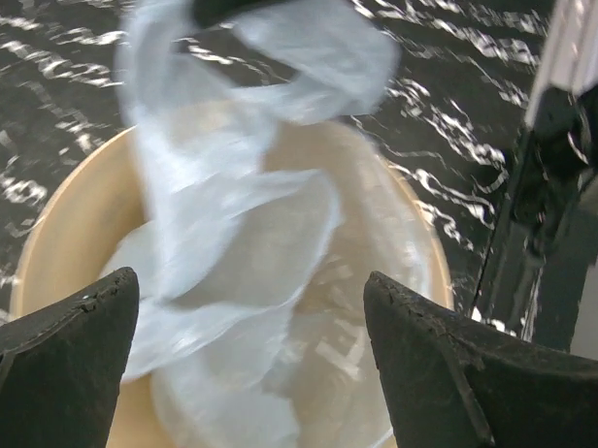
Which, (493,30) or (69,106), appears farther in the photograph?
(493,30)

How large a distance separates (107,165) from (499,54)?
0.556 meters

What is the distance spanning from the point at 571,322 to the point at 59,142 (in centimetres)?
63.4

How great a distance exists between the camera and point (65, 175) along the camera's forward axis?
17.96 inches

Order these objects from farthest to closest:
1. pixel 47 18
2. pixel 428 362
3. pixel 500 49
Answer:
1. pixel 500 49
2. pixel 47 18
3. pixel 428 362

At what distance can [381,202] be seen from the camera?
10.12 inches

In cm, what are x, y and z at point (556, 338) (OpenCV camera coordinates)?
(29.5, 13.3, 51.0)

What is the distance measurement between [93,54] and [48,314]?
1.651ft

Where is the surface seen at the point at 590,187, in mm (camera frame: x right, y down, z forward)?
(363, -45, 560)

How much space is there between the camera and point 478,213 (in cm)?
53.1

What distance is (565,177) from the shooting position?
53.3 cm

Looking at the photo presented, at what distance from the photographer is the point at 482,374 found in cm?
7.5

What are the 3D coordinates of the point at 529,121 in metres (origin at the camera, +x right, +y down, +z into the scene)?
(0.297, -0.132, 0.573)

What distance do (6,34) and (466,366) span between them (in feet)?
2.030

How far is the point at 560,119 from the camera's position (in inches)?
20.59

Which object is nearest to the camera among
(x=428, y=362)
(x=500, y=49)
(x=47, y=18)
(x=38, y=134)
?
(x=428, y=362)

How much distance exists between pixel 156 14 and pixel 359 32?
99 millimetres

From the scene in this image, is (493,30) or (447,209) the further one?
(493,30)

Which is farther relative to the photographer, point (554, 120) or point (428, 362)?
point (554, 120)

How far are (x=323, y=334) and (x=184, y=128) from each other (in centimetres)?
20.1

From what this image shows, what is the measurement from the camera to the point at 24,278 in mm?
203

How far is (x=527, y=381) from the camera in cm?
6.3

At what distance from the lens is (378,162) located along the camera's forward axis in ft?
0.819
